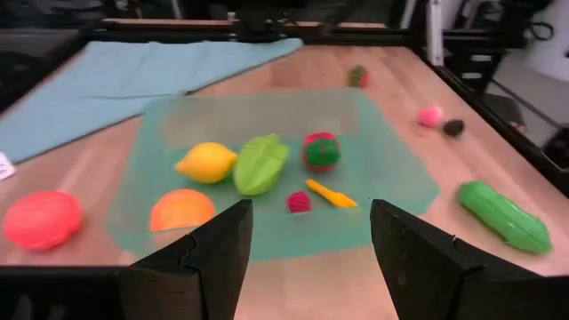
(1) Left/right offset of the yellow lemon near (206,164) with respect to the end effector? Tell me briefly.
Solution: 9.2 cm left, more or less.
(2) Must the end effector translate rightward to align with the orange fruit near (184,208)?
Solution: nope
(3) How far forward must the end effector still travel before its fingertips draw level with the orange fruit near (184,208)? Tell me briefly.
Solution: 10.2 cm more.
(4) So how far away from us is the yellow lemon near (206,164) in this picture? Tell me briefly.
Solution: The yellow lemon near (206,164) sits about 29.1 cm away.
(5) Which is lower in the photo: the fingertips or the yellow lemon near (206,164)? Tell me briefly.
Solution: The fingertips are lower in the photo.
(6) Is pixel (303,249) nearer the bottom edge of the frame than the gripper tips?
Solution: Yep.
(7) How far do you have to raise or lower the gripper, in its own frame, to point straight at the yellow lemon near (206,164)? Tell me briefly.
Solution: Shift 4.5 cm down.
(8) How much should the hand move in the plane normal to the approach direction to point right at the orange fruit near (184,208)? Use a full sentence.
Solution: It's 9.1 cm left and 5.5 cm down in the gripper's frame.
